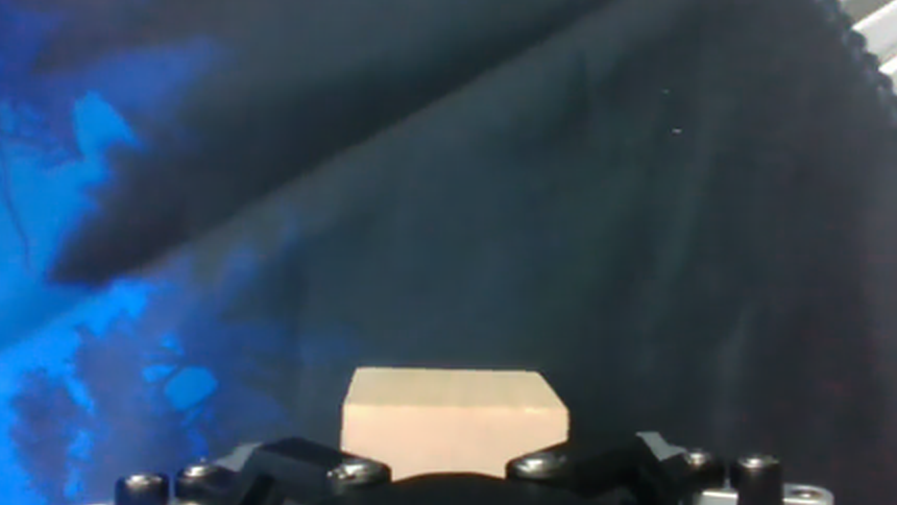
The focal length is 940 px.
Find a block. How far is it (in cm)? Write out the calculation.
Position in the image: (432, 420)
Endpoints: (343, 423), (568, 423)
Span in the image = 568 - 343 = 225 px
Physical span: about 5.9 cm
Depth = focal length * physical span / span in the image = 940 * 5.9 / 225 = 24.6 cm
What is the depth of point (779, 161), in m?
0.316
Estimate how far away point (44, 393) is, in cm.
29.9
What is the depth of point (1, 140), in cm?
30.2
